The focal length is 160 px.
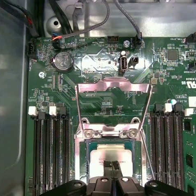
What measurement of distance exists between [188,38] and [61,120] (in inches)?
6.59

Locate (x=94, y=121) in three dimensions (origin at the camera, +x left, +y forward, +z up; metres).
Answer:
(0.003, 0.175, -0.026)

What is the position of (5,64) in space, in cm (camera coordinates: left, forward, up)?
(8.3, 14.6, 3.0)

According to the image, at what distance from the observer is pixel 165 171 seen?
0.543 ft

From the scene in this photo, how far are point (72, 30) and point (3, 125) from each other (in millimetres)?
134

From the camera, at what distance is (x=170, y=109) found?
0.516 ft

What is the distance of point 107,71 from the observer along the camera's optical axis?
181 mm

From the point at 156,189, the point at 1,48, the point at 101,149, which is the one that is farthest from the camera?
the point at 101,149

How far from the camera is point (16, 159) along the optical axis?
6.32 inches

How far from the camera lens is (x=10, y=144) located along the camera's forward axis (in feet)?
0.49

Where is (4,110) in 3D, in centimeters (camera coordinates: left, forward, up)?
(8.2, 14.3, -1.1)

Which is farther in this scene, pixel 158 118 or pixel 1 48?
pixel 158 118

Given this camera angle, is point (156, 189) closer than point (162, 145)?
Yes

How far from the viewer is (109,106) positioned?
0.18 metres

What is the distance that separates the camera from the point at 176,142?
0.548ft

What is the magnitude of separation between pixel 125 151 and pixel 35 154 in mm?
95

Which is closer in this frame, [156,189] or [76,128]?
[156,189]

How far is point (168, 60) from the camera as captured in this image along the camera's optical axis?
0.18 metres

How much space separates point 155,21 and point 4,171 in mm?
229

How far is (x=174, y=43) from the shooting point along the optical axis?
0.18 meters

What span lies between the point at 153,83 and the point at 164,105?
29 millimetres

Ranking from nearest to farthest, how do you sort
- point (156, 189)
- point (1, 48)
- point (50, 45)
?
point (156, 189)
point (1, 48)
point (50, 45)

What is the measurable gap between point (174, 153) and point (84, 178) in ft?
0.32
